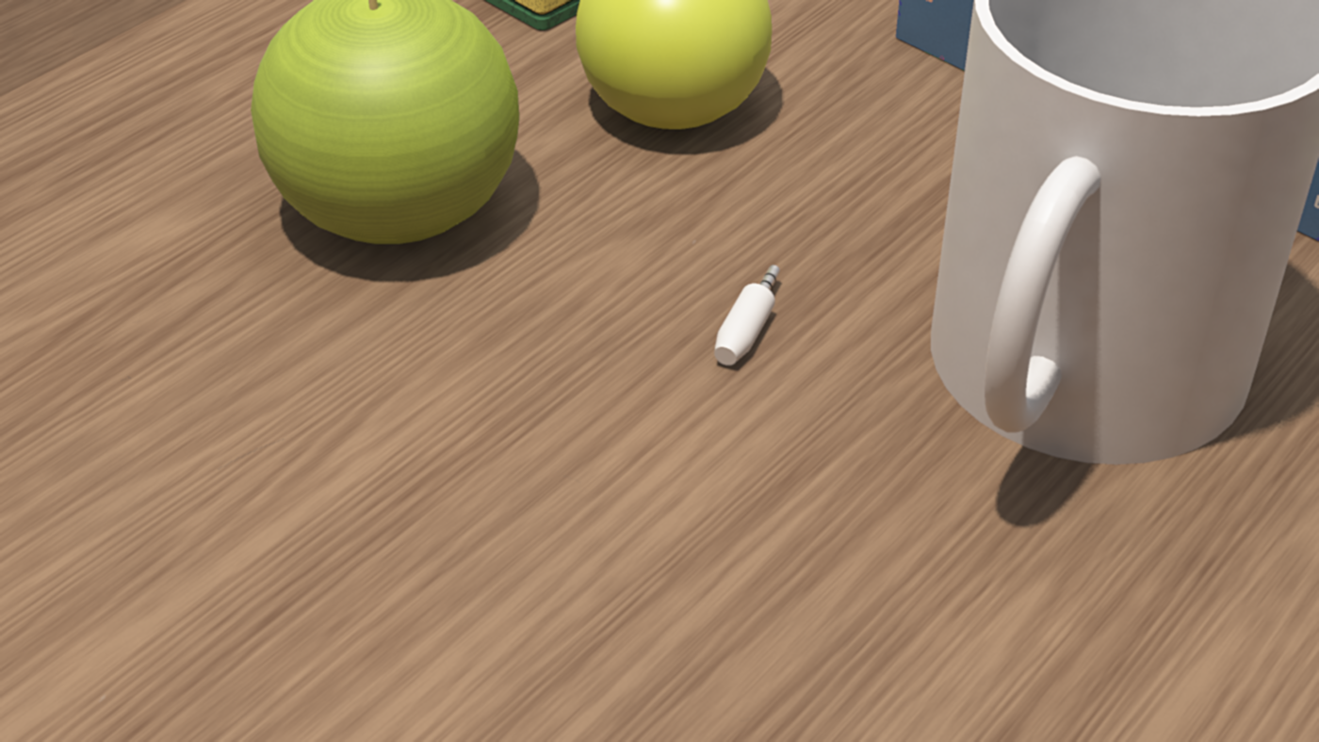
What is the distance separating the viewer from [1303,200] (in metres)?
0.44

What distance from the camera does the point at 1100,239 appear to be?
16.93 inches

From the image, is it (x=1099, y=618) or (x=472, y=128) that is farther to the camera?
(x=472, y=128)

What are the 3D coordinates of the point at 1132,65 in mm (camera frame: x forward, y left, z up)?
(493, -128, 82)

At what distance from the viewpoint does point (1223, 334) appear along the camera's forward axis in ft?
1.49

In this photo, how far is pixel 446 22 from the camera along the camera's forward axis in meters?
0.51

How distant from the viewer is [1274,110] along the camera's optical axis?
16.00 inches

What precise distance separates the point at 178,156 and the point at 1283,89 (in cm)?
33.1

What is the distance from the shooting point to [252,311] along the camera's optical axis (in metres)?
0.52

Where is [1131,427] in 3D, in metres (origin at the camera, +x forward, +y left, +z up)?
(0.468, -0.121, -0.015)

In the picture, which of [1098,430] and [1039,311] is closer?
[1039,311]

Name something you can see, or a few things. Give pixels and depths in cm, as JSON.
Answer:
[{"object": "mug", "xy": [1141, 225], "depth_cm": 42.5}]

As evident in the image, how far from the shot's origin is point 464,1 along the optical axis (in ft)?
2.12

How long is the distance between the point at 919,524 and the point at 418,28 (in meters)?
0.19

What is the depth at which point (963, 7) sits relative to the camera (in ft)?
1.96

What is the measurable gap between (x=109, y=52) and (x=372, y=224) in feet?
0.54

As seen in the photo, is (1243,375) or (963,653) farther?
(1243,375)

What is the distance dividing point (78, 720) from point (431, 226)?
17.4cm
